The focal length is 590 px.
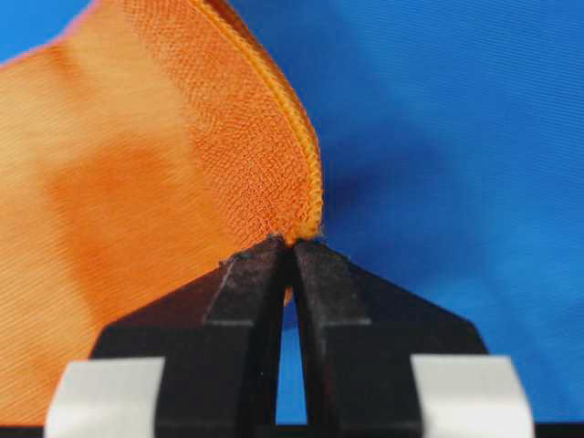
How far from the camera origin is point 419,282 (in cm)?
22.4

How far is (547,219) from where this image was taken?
0.227 meters

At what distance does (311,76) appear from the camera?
0.786ft

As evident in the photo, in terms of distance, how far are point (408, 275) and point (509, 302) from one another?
0.128ft

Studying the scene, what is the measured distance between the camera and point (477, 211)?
9.00 inches

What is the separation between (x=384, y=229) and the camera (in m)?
0.229

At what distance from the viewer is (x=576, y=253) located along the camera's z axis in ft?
0.737

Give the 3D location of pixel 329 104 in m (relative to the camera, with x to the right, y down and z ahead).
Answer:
(0.017, -0.049, 0.237)

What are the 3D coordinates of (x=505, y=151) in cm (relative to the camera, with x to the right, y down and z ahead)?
(8.5, -3.0, 23.2)

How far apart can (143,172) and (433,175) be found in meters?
0.111

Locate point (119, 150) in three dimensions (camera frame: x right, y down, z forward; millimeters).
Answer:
(-63, -29, 221)

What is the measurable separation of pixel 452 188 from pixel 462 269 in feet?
0.104

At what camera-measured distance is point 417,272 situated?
0.225m

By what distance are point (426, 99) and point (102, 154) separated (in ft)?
0.419

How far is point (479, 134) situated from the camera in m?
0.234

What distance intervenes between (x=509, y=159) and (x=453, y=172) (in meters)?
0.023

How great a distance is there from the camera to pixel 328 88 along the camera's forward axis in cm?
23.8

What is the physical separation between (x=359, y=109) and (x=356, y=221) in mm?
45
